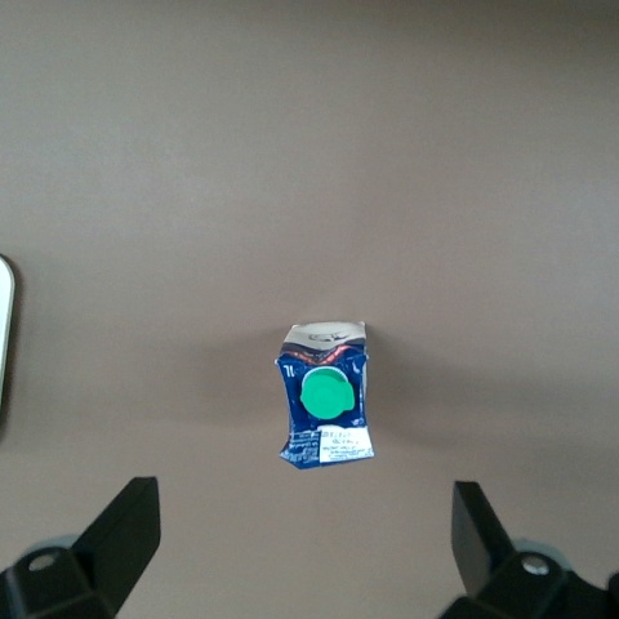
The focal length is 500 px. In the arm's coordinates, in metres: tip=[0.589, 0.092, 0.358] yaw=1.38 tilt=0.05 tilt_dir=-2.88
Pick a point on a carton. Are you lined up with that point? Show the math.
Carton: pixel (326, 397)
Where the gripper would land: (330, 385)
Offset right in the picture ≈ -0.002 m
Offset up in the picture ≈ -0.009 m
Picture right, in the arm's axes = (cos(yaw), sin(yaw)) = (cos(1.38), sin(1.38)) = (0.190, 0.982)
Picture up, in the arm's axes = (-sin(yaw), cos(yaw)) = (-0.982, 0.190)
Move = offset right × picture right + offset up × picture up = -0.002 × (0.190, 0.982) + (-0.009) × (-0.982, 0.190) = (0.008, -0.004) m
Target = tip + move = (0.589, 0.092) + (0.008, -0.004) = (0.597, 0.088) m
Distance to move = √(0.008² + (-0.004)²) = 0.009 m
Lined up (within 0.02 m)? 0.009 < 0.02, so yes
